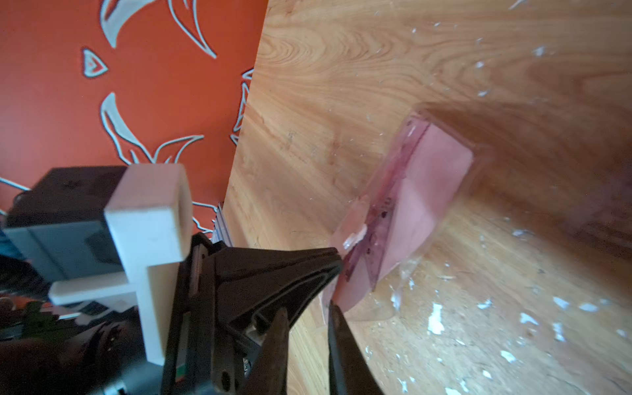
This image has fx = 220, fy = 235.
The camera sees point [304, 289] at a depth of 15 centimetres.
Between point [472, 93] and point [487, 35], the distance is 3 centimetres.
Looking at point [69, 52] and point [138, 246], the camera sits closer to point [138, 246].
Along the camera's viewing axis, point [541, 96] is 12 centimetres out.
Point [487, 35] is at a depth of 14 centimetres.
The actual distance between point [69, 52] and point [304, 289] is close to 53 centimetres.
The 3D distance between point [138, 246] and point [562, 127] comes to 20 centimetres.
